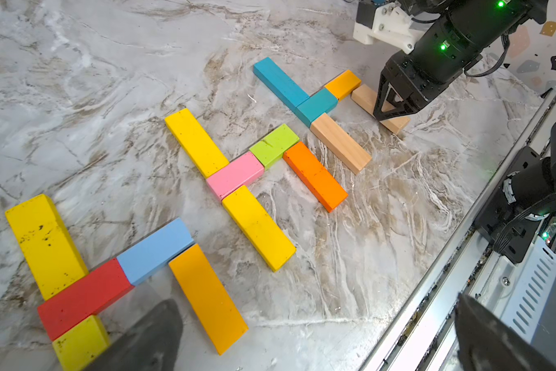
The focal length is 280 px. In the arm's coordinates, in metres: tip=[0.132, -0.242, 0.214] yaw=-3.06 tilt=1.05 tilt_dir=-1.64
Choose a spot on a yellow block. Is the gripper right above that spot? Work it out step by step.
Yellow block: at (44, 243)
Spot straight below the gripper: (261, 330)
Error right in the picture ≈ -0.196 m
Error up in the picture ≈ 0.060 m
Picture right, in the arm's axes = (cos(yaw), sin(yaw)) = (cos(-3.06), sin(-3.06)) = (-0.997, -0.082)
Picture up, in the arm's axes = (-sin(yaw), cos(yaw)) = (0.082, -0.997)
Move = error right × picture right + error up × picture up = -0.196 × (-0.997, -0.082) + 0.060 × (0.082, -0.997) = (0.200, -0.044) m
Goal = tip + move = (0.132, -0.242) + (0.200, -0.044) = (0.332, -0.286) m
Length of the move = √(0.200² + (-0.044)²) = 0.205 m
Lined up (within 0.02 m)? 0.205 ≥ 0.02, so no
